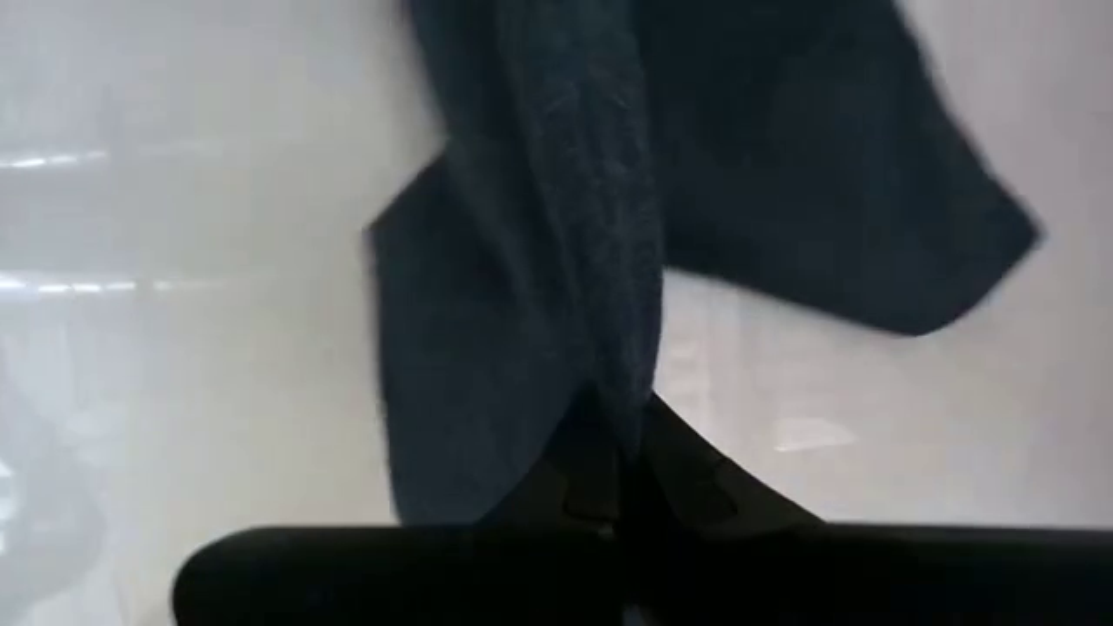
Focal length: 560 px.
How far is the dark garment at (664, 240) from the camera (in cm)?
23.0
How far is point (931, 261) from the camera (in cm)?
23.4
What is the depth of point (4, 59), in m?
0.203
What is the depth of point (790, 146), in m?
0.225
